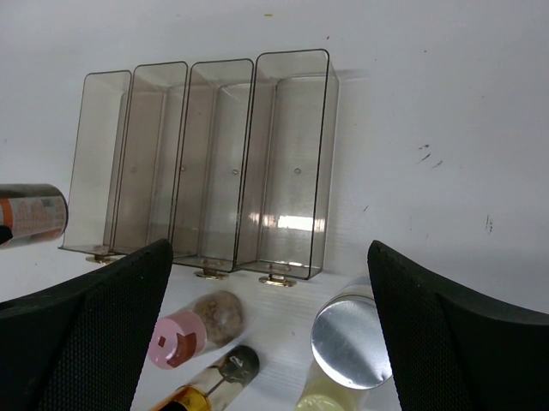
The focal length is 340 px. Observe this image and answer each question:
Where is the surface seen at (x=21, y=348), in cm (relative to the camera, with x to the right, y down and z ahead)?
(-5.0, 2.8, 6.4)

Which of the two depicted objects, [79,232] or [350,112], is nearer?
[350,112]

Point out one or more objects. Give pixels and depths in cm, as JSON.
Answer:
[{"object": "grey lid", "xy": [352, 338], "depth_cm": 21.2}, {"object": "tray", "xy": [292, 128], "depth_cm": 39.6}]

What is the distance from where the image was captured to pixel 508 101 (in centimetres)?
32.6

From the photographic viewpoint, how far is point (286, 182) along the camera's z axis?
0.392 metres

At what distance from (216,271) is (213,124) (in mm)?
188

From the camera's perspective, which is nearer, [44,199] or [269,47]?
[44,199]

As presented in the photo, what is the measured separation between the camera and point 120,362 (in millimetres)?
103

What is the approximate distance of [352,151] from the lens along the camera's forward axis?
0.371m

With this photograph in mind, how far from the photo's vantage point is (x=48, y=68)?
0.535 metres

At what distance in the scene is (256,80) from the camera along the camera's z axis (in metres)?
0.357

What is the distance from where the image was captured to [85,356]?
0.085 metres

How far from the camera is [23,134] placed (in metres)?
0.541

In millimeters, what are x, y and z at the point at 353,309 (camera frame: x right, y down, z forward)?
(46, 68, 214)

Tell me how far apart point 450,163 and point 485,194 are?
4.5 cm

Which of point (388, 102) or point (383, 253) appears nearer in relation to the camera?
point (383, 253)

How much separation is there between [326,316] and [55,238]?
292 mm

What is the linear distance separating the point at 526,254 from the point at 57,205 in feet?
1.501
